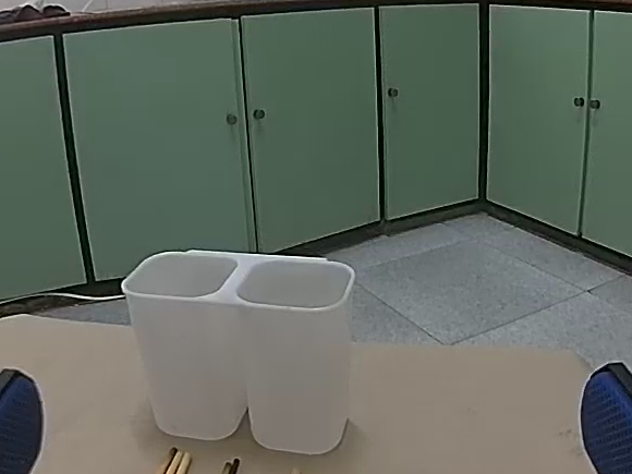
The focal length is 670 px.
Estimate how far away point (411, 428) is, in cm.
45.9
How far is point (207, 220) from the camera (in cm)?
187.3
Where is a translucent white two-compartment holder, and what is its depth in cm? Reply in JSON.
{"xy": [235, 335], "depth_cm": 41.9}
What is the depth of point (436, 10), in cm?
209.3
